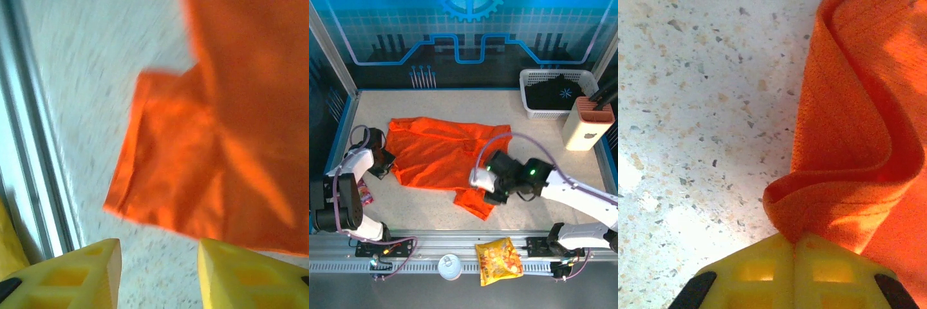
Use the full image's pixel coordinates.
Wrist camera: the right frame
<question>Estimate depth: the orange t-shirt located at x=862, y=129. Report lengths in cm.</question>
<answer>The depth is 10.8 cm.</answer>
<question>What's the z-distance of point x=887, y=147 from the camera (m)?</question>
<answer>Close to 0.109 m.</answer>
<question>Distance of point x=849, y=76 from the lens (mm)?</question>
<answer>Maybe 103 mm.</answer>
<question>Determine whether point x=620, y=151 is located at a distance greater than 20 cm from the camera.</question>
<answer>no</answer>
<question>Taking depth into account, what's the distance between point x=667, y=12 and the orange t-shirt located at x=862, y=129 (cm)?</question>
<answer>It's about 8.9 cm.</answer>
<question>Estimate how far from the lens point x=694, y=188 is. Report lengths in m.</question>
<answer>Roughly 0.114 m.</answer>
